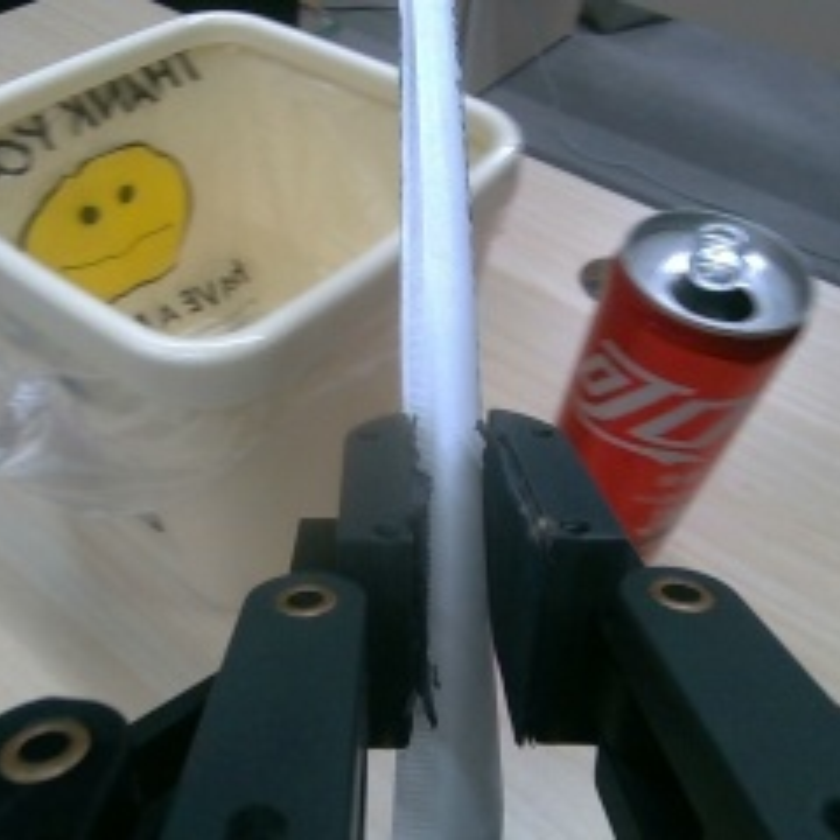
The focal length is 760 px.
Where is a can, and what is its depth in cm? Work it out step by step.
Pixel: (705, 306)
Endpoints: (593, 321), (743, 417)
Span in the image = sqrt((743 - 593)**2 + (417 - 321)**2) = 178 px
Real span ~ 5.2 cm
Depth = focal length * real span / span in the image = 760 * 5.2 / 178 = 22.2 cm
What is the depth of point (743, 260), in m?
0.217
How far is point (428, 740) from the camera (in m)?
0.082
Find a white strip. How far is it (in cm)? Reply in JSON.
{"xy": [446, 792], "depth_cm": 8.0}
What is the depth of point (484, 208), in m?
0.236
